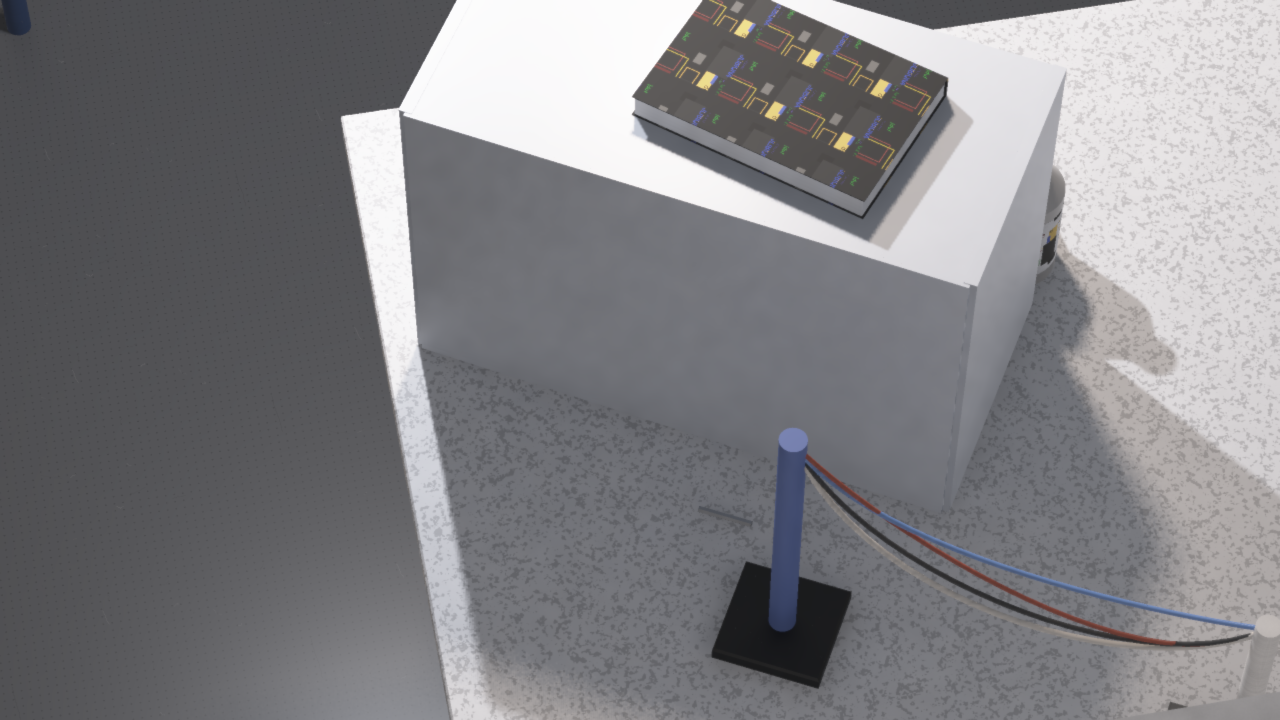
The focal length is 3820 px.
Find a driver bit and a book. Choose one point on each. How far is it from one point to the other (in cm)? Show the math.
Driver bit: at (725, 516), depth ~ 322.8 cm
Book: at (791, 99), depth ~ 304.3 cm
Offset in the image plane ~ 34.3 cm
Depth offset = 322.8 - 304.3 = 18.5 cm
Total distance = sqrt(offset in the image plane**2 + depth offset**2) = sqrt(34.3**2 + 18.5**2) = 39.0 cm
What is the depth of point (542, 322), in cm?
322.8
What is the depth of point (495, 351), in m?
3.292
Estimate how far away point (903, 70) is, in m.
3.060
